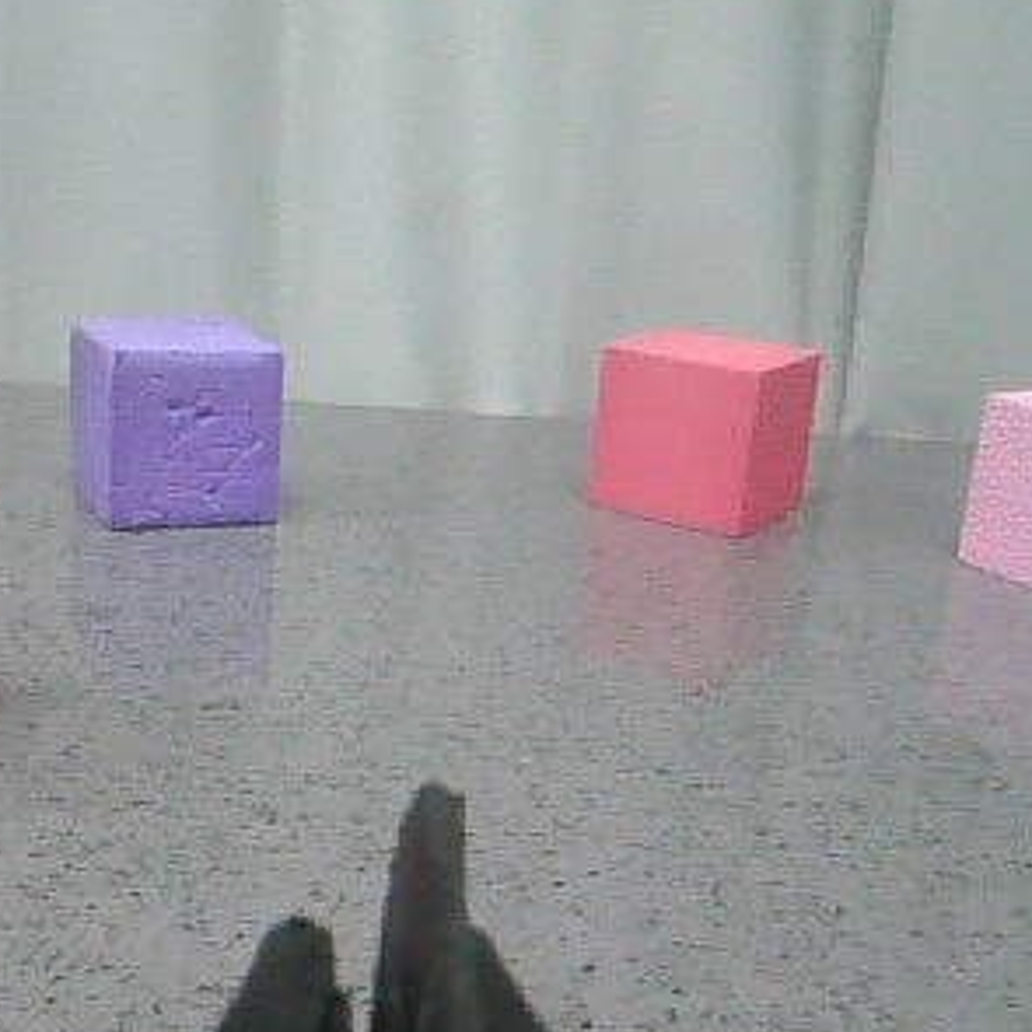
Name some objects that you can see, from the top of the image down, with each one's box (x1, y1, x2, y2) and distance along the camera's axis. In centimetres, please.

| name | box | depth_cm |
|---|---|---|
| purple cube | [70, 318, 283, 528] | 56.4 |
| pink cube | [588, 329, 822, 535] | 61.1 |

